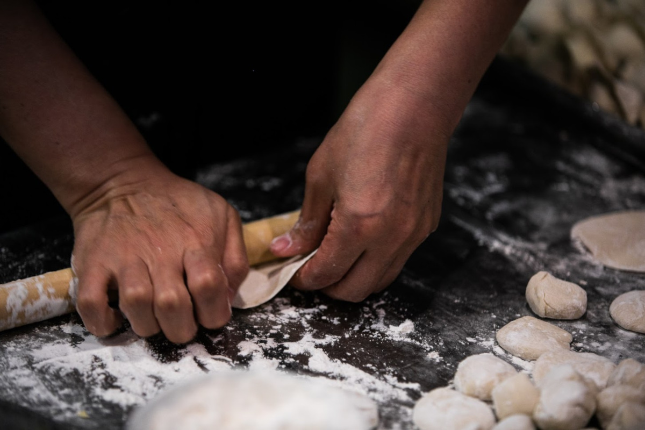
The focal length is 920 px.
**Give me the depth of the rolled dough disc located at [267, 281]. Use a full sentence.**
Looking through the camera, the rolled dough disc located at [267, 281] is about 0.497 m away.

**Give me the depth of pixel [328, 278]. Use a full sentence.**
Looking through the camera, pixel [328, 278] is about 0.473 m away.

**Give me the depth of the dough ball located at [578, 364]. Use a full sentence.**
Looking through the camera, the dough ball located at [578, 364] is about 0.437 m away.

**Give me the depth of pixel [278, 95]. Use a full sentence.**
Looking through the camera, pixel [278, 95] is about 0.634 m away.

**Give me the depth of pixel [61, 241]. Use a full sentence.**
Looking through the camera, pixel [61, 241] is about 0.528 m away.

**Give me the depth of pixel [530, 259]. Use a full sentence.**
Looking through the camera, pixel [530, 259] is about 0.546 m away.

